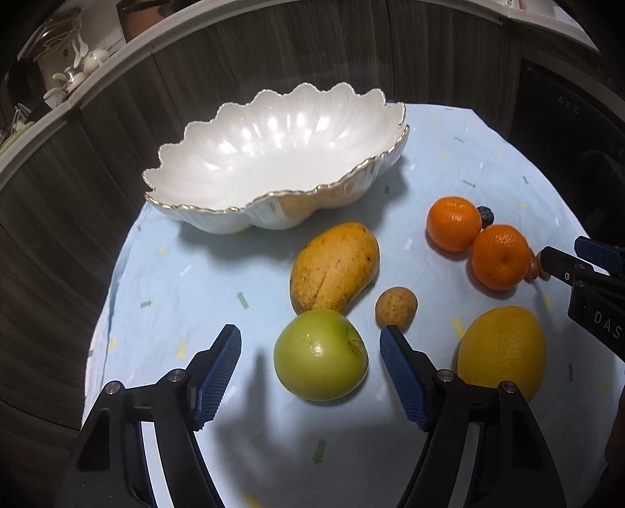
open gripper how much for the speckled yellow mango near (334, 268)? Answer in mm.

About 46mm.

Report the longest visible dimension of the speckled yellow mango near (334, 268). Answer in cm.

About 7.1cm.

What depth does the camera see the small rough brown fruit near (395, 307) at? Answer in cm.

About 12.9cm.

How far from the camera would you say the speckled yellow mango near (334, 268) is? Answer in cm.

About 14.2cm.

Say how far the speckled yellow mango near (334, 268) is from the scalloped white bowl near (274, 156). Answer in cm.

About 20.8cm.

